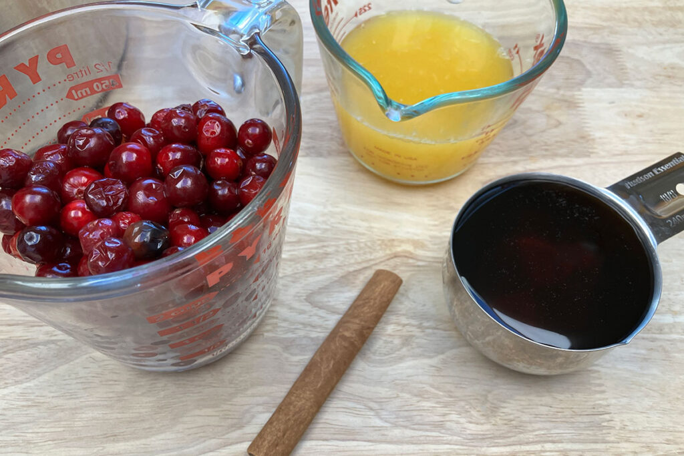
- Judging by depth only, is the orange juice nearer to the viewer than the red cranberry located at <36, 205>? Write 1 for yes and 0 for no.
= 0
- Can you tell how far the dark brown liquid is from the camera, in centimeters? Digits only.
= 31.6
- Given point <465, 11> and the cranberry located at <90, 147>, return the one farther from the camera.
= point <465, 11>
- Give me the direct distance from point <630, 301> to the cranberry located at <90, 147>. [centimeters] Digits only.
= 19.9
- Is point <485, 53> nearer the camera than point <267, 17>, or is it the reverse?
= point <267, 17>
